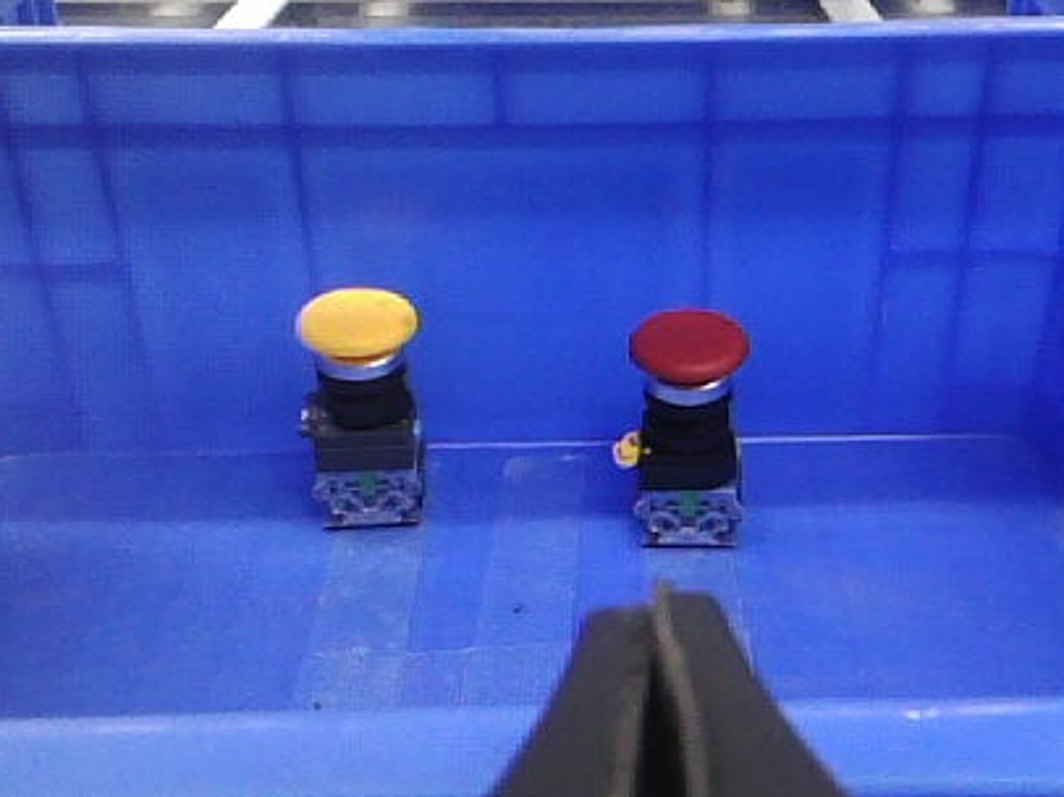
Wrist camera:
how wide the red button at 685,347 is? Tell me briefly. Looks like 3.6 centimeters.
